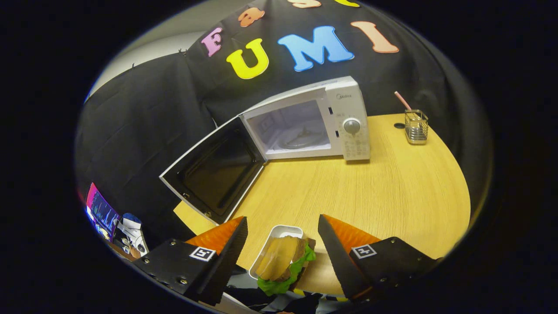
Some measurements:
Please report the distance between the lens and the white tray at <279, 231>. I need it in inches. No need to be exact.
10 in.
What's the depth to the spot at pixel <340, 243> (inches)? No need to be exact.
3 in.
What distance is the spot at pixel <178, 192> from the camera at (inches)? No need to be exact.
10 in.
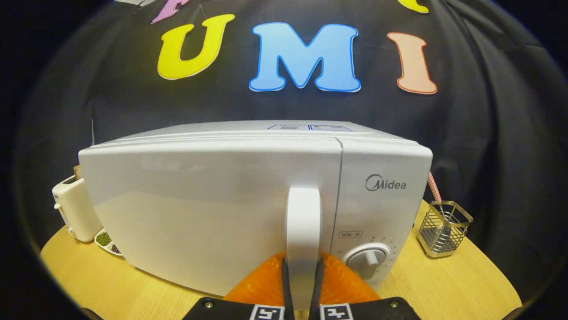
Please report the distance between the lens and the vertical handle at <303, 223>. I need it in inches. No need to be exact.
4 in.
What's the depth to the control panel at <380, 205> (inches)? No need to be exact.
5 in.
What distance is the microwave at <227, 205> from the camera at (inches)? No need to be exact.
5 in.
